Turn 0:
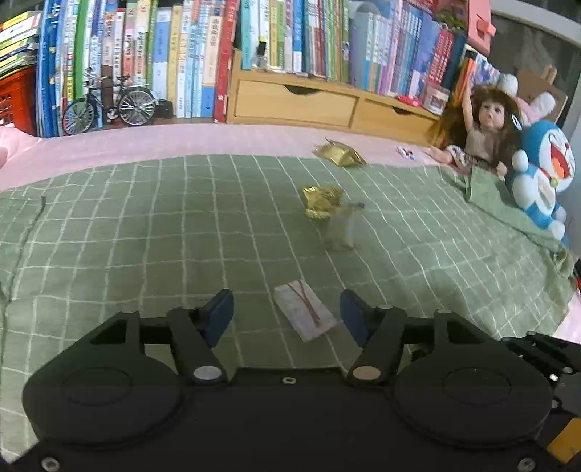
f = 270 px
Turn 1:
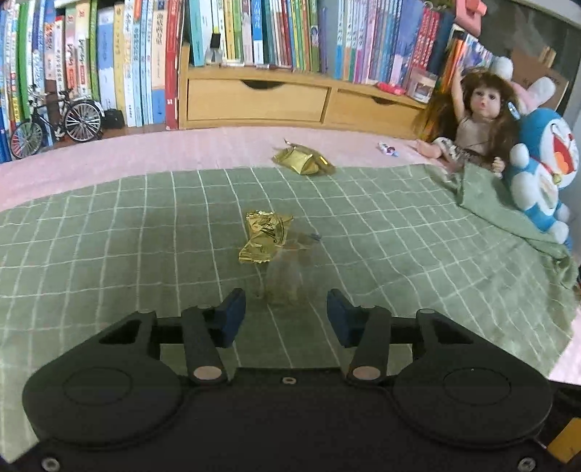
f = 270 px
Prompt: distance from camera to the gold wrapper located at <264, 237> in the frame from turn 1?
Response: 192 mm

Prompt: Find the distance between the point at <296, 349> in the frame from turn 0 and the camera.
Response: 160 mm

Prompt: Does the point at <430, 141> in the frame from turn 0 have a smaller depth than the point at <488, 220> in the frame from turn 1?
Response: no

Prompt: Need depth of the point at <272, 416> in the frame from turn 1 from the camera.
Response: 46 mm

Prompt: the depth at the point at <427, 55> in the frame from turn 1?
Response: 441 mm

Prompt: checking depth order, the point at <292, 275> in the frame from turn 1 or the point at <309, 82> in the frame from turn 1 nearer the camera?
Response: the point at <292, 275> in the frame from turn 1

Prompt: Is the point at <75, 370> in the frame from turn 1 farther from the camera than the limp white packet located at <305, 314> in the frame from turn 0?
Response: no

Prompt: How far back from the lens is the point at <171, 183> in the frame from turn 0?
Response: 266 mm

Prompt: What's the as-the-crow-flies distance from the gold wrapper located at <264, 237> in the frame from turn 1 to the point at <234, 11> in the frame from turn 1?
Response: 386 mm

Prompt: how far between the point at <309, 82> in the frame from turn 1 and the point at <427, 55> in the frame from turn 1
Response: 300 mm

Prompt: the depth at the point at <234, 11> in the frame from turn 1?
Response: 326 mm

